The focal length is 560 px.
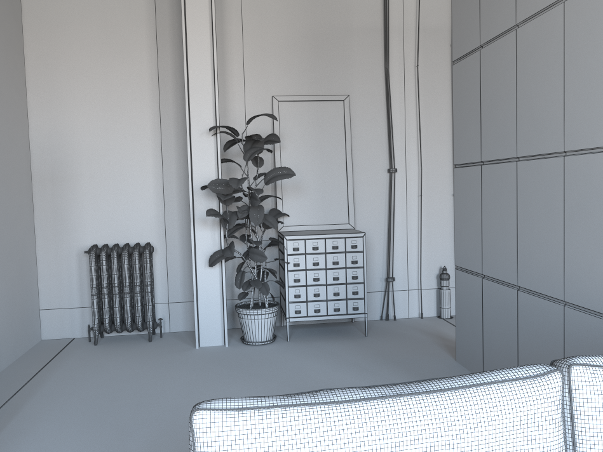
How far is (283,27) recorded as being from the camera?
5885 millimetres

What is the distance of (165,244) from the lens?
5868mm

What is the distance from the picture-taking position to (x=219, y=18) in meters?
5.80

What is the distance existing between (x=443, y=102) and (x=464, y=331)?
2763mm

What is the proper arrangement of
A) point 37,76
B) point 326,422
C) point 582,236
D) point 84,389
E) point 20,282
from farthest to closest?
point 37,76 > point 20,282 > point 84,389 > point 582,236 > point 326,422

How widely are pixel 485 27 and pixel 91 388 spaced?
3.89 metres

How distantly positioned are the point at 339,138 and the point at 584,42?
10.8 ft

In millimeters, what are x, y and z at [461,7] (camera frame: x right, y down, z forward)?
(1220, -1668, 4290)

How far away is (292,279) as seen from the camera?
5.38 metres

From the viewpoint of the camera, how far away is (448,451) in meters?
1.45

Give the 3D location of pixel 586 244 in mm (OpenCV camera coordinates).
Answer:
(1461, 96, 2883)

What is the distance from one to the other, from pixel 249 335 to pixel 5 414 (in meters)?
2.15

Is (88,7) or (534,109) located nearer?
(534,109)

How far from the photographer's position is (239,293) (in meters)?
5.43

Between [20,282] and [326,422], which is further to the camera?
[20,282]

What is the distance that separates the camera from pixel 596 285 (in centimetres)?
282

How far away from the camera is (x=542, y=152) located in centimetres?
325

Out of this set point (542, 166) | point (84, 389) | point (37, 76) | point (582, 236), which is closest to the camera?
point (582, 236)

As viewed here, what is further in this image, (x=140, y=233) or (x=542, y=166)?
(x=140, y=233)

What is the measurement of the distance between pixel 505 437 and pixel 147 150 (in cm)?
498

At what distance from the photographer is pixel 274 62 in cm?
589

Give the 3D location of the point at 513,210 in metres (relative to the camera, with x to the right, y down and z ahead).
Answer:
(1.36, -0.10, 3.62)

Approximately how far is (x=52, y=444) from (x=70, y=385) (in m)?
1.09
